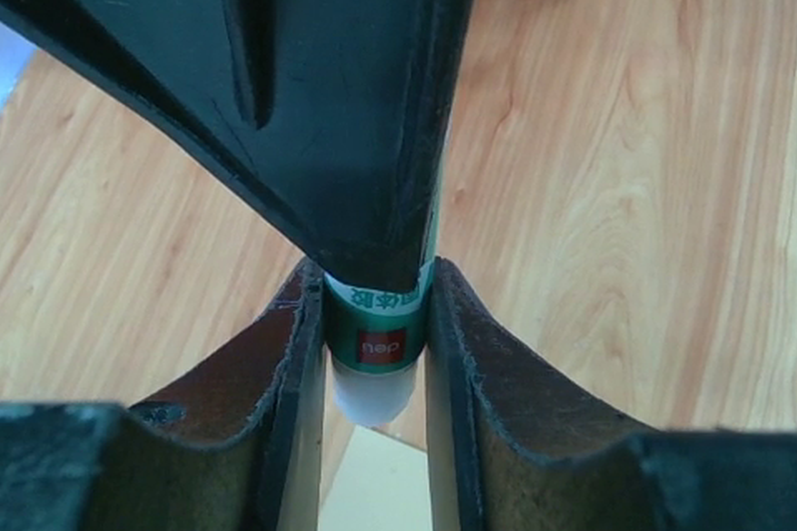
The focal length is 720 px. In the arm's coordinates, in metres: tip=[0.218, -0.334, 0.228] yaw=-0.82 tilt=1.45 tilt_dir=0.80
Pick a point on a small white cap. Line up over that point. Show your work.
Small white cap: at (370, 395)
Spot straight below the gripper: (378, 274)
Gap right in the picture: about -0.003 m
Gap up in the picture: about -0.024 m
Picture right, in the arm's axes = (cos(yaw), sin(yaw)) = (cos(-0.82), sin(-0.82)) = (0.682, -0.731)
Picture up, in the arm's axes = (-sin(yaw), cos(yaw)) = (0.731, 0.682)
Move = gap right * picture right + gap up * picture up = -0.003 * (0.682, -0.731) + (-0.024) * (0.731, 0.682) = (-0.020, -0.014) m
Target = tip + move = (0.218, -0.334) + (-0.020, -0.014) = (0.198, -0.348) m
Length of the move = sqrt((-0.020)^2 + (-0.014)^2) = 0.024 m
Already lined up (within 0.02 m)? 0.024 >= 0.02, so no
